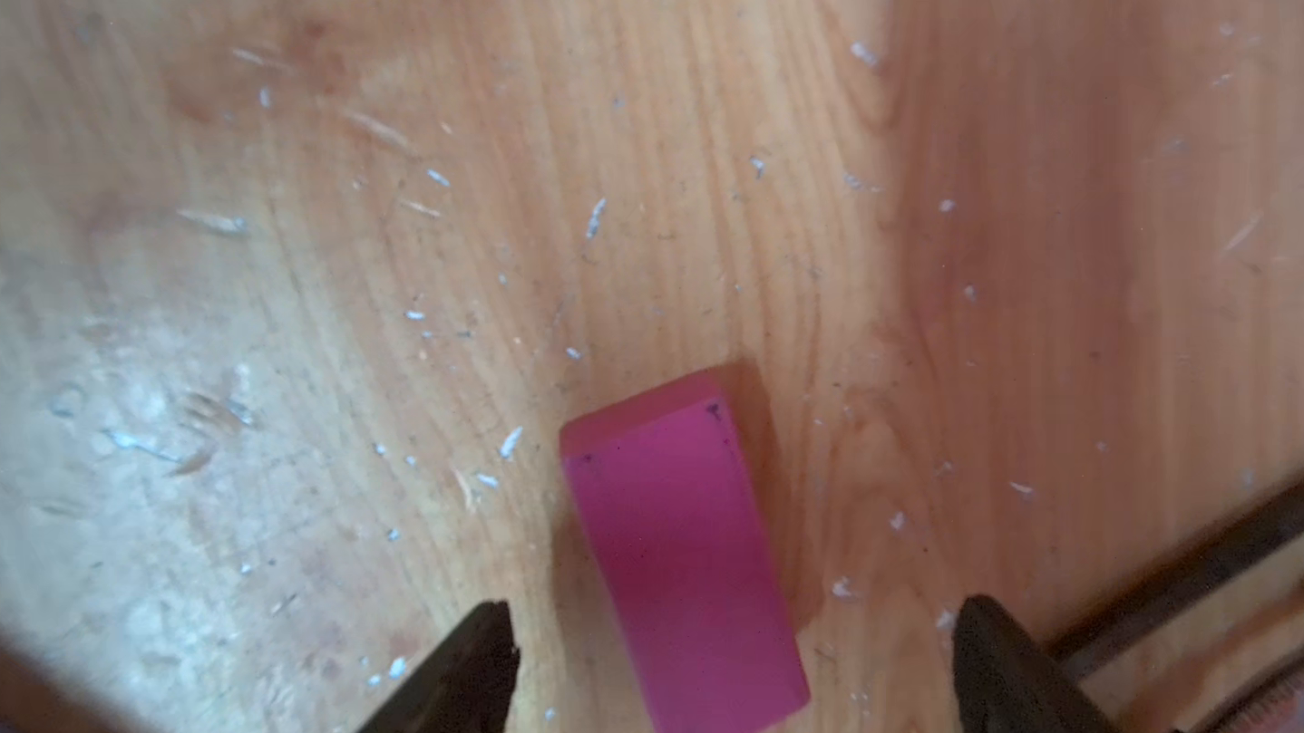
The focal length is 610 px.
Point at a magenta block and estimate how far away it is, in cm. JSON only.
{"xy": [656, 468], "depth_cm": 10.0}
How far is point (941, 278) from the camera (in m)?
0.127
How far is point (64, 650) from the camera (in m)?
0.094
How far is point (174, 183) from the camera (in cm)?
9.1
